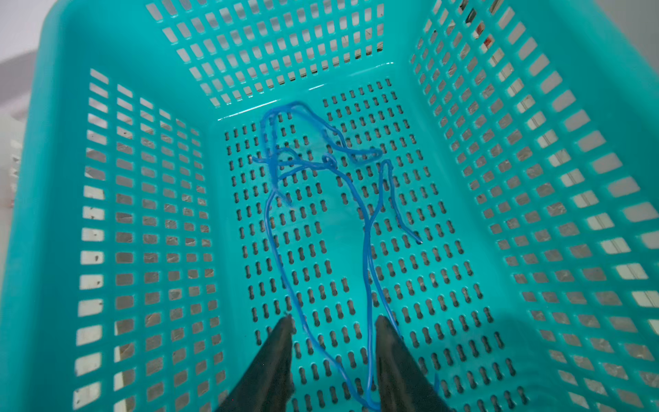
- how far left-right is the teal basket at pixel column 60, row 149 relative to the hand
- 13.0 centimetres to the left to line up with the teal basket at pixel column 60, row 149.
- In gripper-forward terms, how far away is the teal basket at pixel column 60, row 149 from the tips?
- 4.9 centimetres along the approach axis.
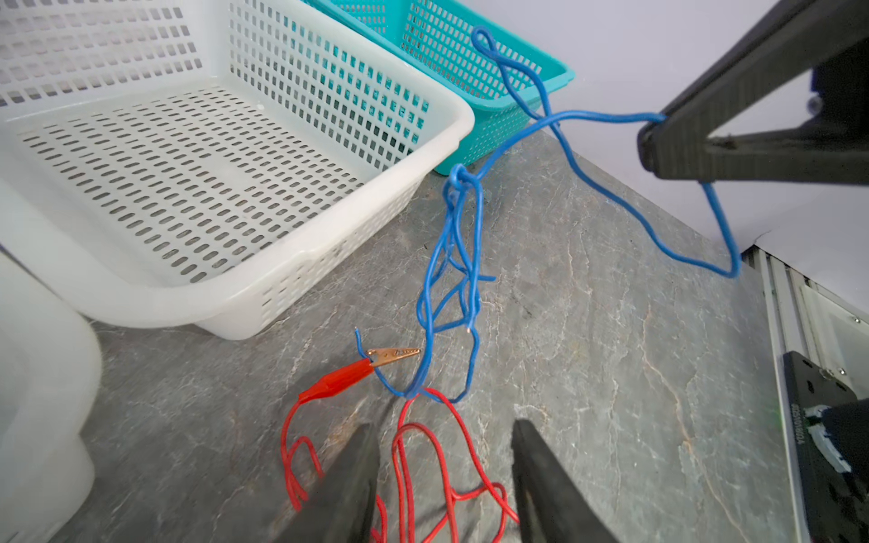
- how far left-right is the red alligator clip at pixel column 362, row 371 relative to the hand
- 4.9 centimetres to the left to line up with the red alligator clip at pixel column 362, row 371.
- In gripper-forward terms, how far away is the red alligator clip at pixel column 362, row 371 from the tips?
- 8.8 centimetres along the approach axis.
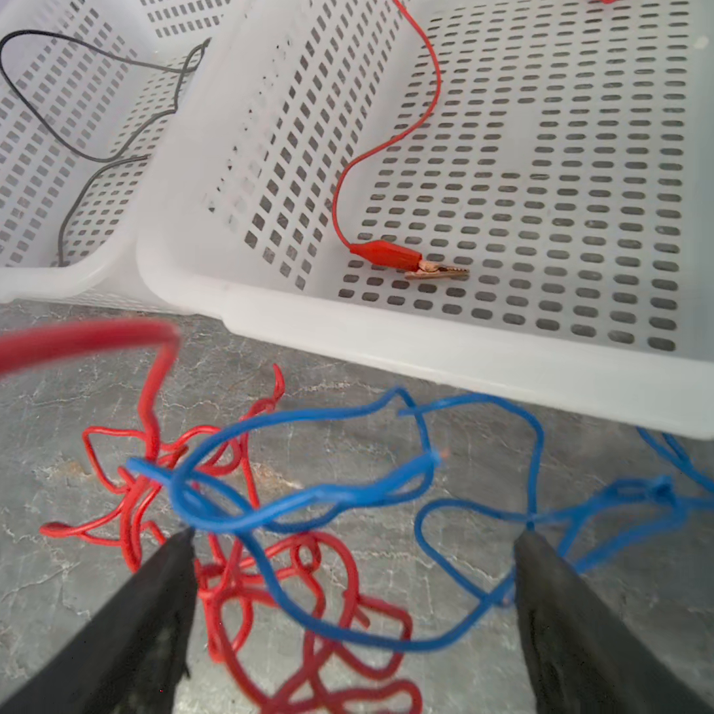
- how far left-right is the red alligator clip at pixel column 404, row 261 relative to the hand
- 3.2 centimetres to the right to line up with the red alligator clip at pixel column 404, row 261.
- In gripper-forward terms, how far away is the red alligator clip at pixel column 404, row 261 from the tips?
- 16.9 centimetres along the approach axis.
